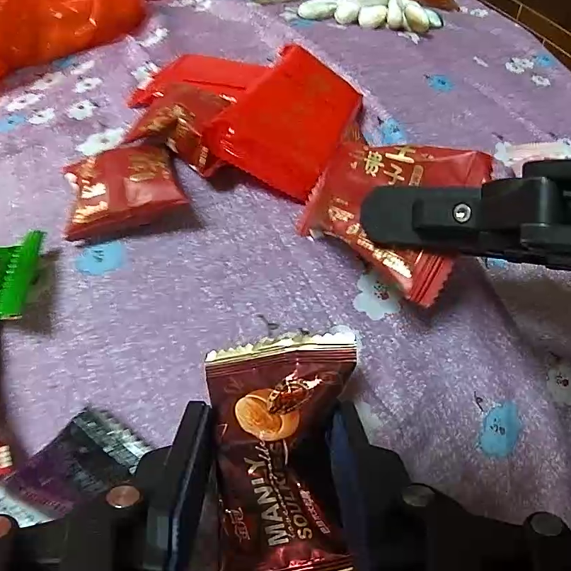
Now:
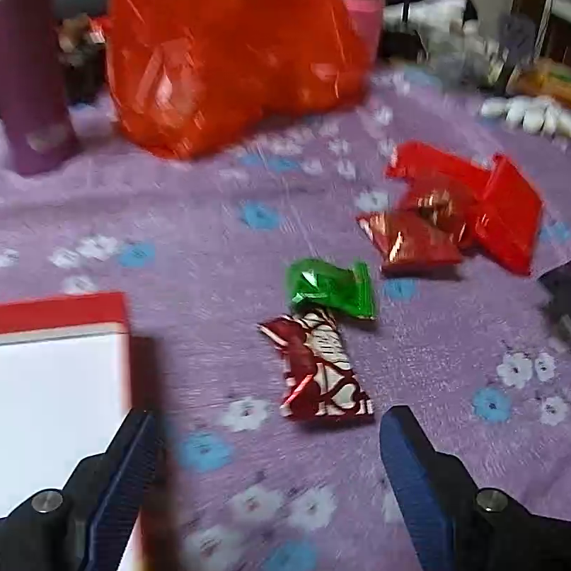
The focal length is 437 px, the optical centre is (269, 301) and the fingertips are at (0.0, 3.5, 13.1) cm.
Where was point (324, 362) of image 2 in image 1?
out of view
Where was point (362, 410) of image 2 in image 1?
out of view
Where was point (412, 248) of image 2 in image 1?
[103, 198]
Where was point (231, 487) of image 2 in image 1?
out of view
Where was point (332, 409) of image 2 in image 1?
out of view
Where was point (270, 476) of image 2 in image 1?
out of view
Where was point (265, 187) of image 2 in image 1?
out of view
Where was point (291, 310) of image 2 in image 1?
out of view
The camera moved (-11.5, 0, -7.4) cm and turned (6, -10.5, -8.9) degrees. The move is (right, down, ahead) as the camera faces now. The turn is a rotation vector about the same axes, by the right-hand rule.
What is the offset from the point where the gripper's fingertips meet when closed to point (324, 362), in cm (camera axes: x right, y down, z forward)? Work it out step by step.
Same point in image 1: out of view, so can't triangulate
Depth by eye ≈ 19.3 cm
Right of the camera = (x - centre x) * depth / focal length = (324 - 269) * 19.3 / 437 = 2.4 cm
Down from the camera = (y - centre y) * depth / focal length = (362 - 301) * 19.3 / 437 = 2.7 cm
From the fingertips = (right, down, depth) - fingertips = (2.4, 2.7, 19.3) - (0.0, 3.5, 13.1) = (2.4, -0.8, 6.2) cm
If I closed now, would that point be between the fingertips? no
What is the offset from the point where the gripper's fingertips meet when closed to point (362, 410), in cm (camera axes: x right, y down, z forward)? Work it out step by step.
Same point in image 1: out of view, so can't triangulate
Depth by eye ≈ 19.2 cm
Right of the camera ≈ 4.3 cm
Down from the camera ≈ 5.0 cm
From the fingertips = (right, down, depth) - fingertips = (4.3, 5.0, 19.2) - (0.0, 3.5, 13.1) = (4.3, 1.5, 6.1) cm
If I closed now, would that point be between the fingertips? no
